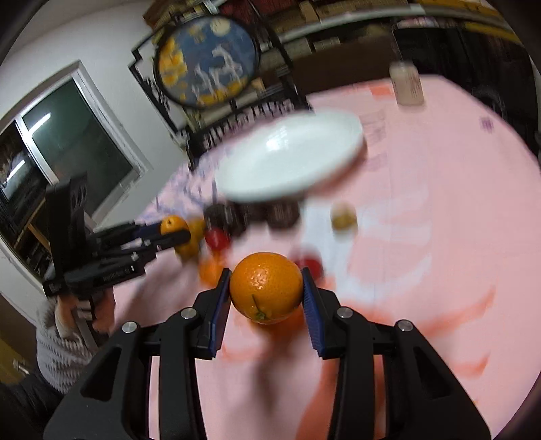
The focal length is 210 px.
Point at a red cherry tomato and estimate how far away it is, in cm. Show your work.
Location: (216, 239)
Endpoints: (207, 244), (226, 233)
Size in pixels = √((226 - 207)² + (244 - 233)²) = 22 px
Physical size ≈ 2.8 cm
Distance from the camera = focal length · physical size / size in pixels = 210 · 2.8 / 22 = 26.7 cm
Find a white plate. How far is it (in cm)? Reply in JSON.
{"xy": [288, 156], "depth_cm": 35.6}
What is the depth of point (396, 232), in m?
0.171
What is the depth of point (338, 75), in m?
0.894
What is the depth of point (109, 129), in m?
1.019
